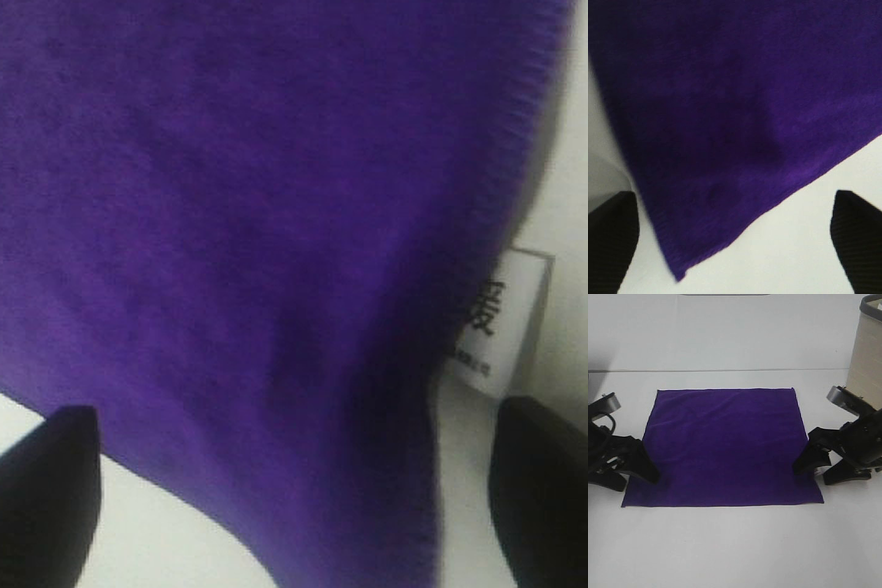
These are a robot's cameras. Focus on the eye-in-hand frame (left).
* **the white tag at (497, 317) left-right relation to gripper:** Right
